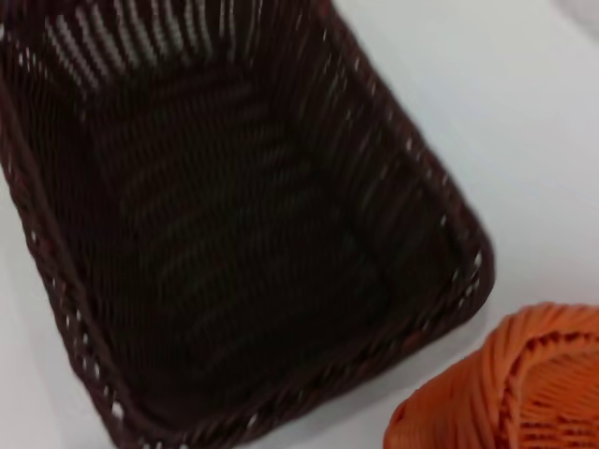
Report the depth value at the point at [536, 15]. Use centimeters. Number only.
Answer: 50.5
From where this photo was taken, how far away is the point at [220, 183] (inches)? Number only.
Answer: 16.3
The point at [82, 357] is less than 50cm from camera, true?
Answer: yes
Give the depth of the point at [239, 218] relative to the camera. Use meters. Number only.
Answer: 0.403
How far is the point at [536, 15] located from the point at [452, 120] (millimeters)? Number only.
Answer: 143
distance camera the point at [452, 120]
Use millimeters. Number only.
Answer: 453
